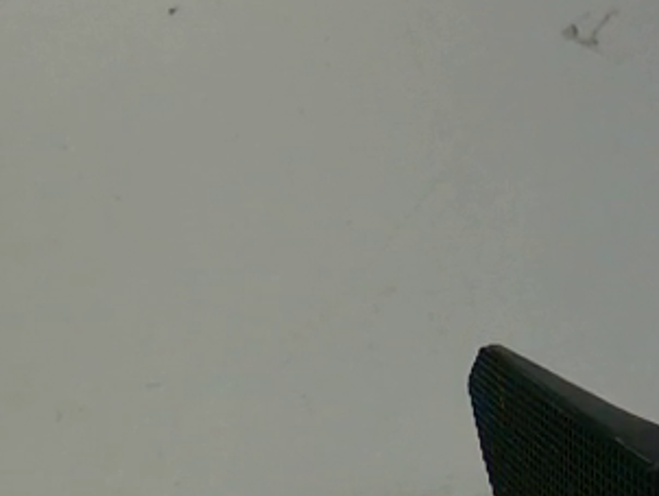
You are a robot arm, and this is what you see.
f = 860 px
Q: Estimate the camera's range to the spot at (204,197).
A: It's about 56.5 cm away.
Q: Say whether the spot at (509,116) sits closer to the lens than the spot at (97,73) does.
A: yes
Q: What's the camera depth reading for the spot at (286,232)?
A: The camera is 53.4 cm from the spot at (286,232).
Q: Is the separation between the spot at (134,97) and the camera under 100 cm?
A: yes
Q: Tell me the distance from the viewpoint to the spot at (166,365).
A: Approximately 50.7 cm.
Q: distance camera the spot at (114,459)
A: It's 48.3 cm away.
